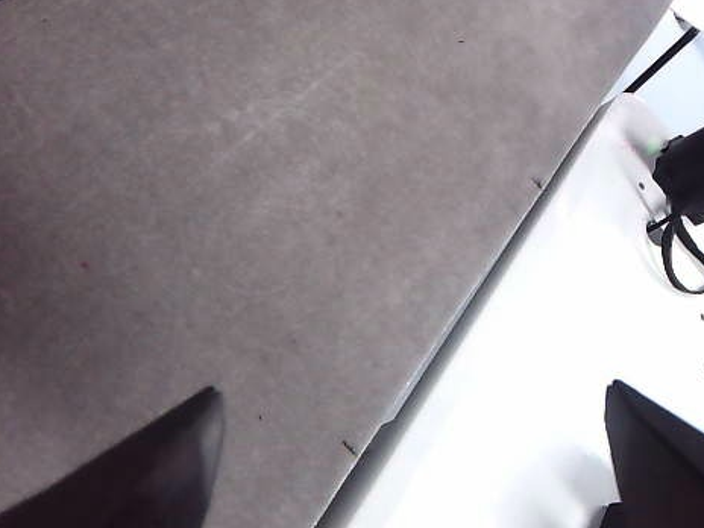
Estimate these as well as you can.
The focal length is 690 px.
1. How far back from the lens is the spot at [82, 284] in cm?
29.0 cm
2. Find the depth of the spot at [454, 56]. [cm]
43.8 cm
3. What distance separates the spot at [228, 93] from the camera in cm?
34.8 cm
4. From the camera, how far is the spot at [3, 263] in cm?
27.9 cm
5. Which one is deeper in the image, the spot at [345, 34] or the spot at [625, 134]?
the spot at [625, 134]
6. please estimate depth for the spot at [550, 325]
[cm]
40.7 cm
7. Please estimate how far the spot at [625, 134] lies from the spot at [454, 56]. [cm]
16.0 cm
